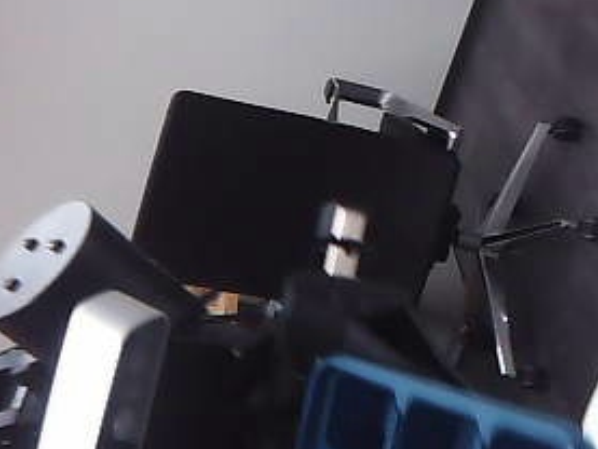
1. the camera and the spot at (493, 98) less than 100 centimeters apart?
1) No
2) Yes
1
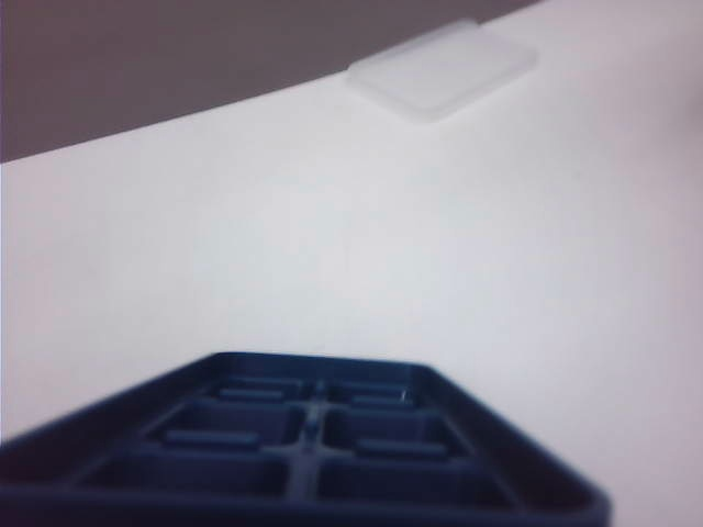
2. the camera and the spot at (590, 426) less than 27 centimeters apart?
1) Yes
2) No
1
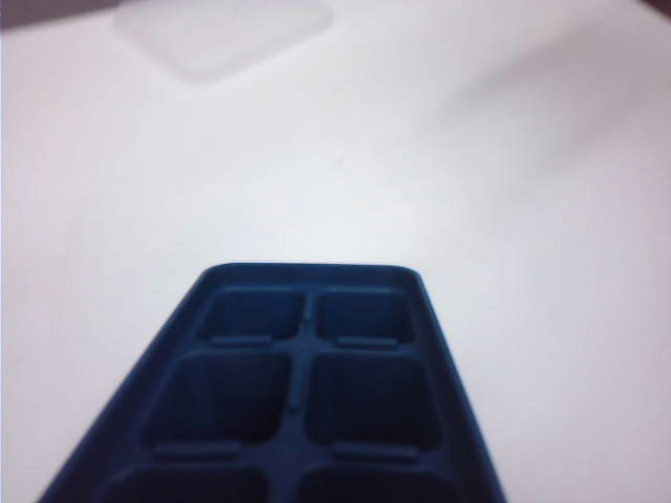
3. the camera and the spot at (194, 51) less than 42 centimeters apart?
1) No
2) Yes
2
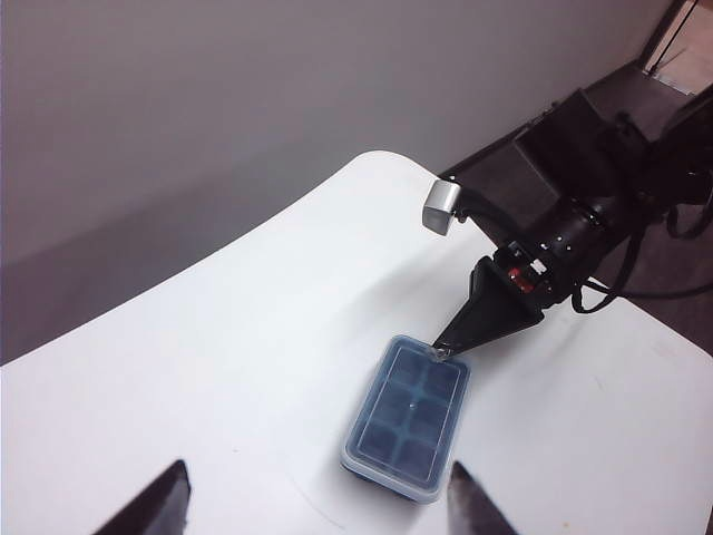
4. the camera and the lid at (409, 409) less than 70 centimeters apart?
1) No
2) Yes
2
